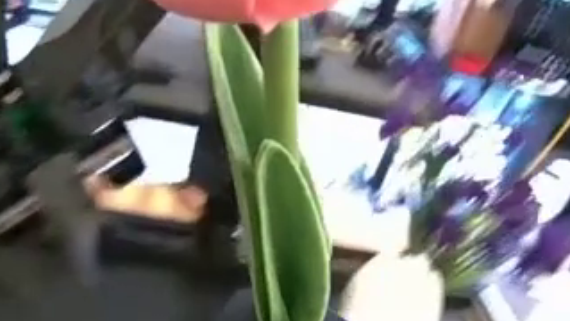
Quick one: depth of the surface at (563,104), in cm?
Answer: About 241.7 cm.
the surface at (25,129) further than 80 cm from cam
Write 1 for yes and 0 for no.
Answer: 0
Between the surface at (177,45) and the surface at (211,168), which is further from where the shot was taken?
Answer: The surface at (177,45).
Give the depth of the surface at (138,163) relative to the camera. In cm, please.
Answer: About 36.8 cm.
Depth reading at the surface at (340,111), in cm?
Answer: About 103.4 cm.
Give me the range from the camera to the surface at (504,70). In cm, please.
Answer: About 234.5 cm.
